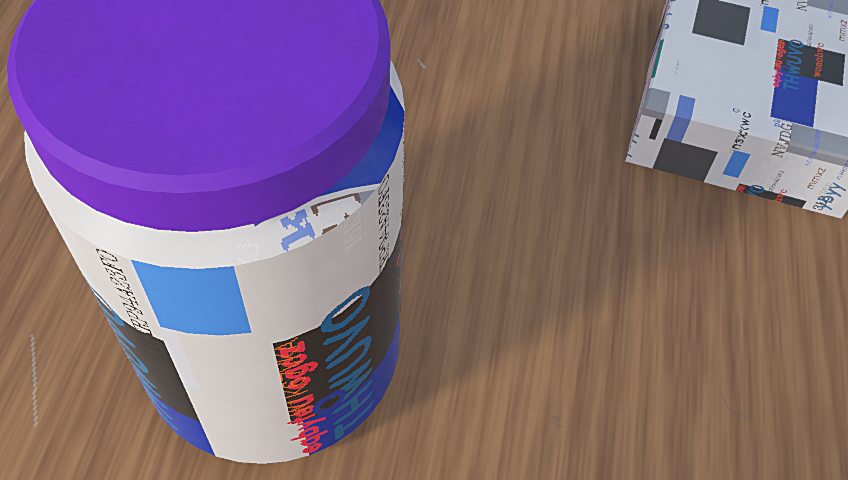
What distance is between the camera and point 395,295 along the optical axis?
21.8 centimetres

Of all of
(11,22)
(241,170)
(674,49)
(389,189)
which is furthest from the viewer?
(11,22)

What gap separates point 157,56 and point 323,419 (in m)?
0.10

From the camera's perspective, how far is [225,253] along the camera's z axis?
15.6 centimetres

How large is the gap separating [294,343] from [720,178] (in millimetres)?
171

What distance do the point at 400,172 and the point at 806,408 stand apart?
15.0cm

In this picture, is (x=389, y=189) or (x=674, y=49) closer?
(x=389, y=189)

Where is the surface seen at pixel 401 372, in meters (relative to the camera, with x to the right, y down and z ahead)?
(-0.006, 0.038, 0.259)

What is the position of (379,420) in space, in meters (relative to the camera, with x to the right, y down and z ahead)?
(-0.012, 0.050, 0.251)

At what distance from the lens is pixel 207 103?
15.0cm

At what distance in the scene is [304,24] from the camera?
161 mm

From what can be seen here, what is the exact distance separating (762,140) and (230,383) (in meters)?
0.18

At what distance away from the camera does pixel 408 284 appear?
0.905 feet

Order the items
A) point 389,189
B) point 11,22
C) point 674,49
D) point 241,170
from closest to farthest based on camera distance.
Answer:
point 241,170
point 389,189
point 674,49
point 11,22

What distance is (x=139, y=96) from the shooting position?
0.495ft

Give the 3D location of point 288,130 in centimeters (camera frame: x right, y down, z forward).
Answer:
(-2.2, -1.8, 14.8)

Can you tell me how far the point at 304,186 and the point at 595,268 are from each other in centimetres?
15.0

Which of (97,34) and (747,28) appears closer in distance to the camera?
(97,34)

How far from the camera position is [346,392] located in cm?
22.0

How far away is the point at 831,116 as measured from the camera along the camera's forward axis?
0.28 m

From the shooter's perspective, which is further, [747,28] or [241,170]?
[747,28]

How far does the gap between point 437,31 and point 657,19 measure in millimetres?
84

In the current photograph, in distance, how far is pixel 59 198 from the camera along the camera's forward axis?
6.32 inches
